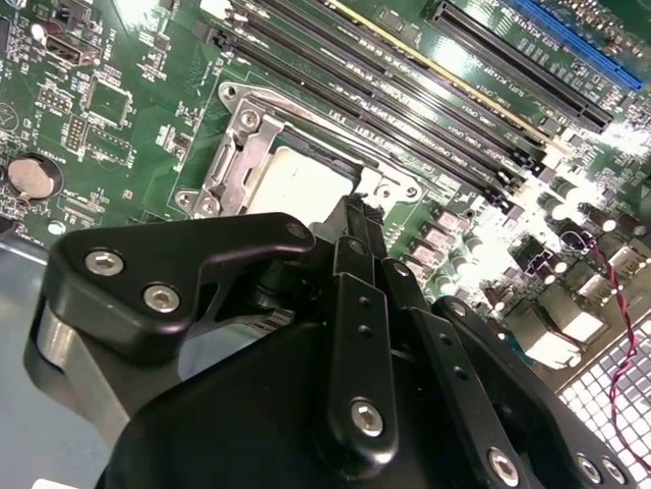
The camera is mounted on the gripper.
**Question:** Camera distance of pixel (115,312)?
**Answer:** 2.6 inches

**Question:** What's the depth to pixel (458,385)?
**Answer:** 3.2 inches

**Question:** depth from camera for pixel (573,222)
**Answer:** 7.9 inches

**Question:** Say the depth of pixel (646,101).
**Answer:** 6.8 inches

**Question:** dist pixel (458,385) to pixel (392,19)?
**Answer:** 5.5 inches

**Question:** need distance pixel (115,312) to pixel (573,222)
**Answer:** 8.2 inches

